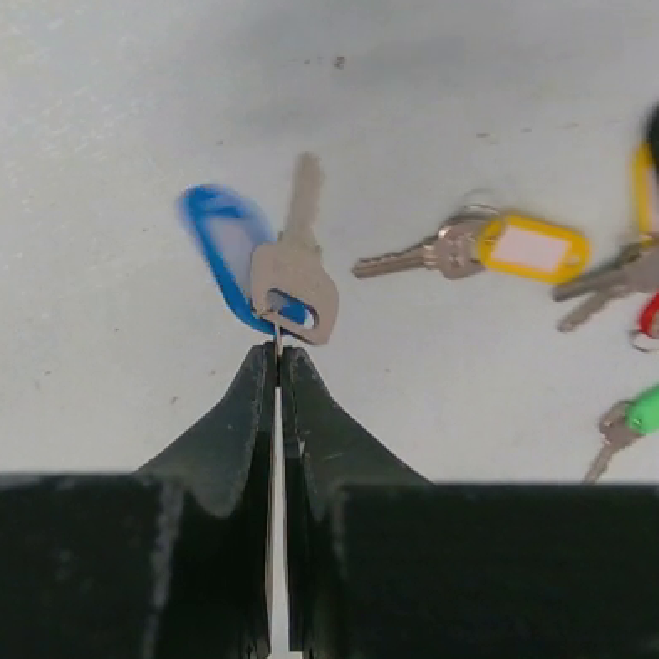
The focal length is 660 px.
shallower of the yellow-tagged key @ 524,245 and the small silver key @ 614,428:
The yellow-tagged key.
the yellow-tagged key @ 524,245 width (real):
23 mm.
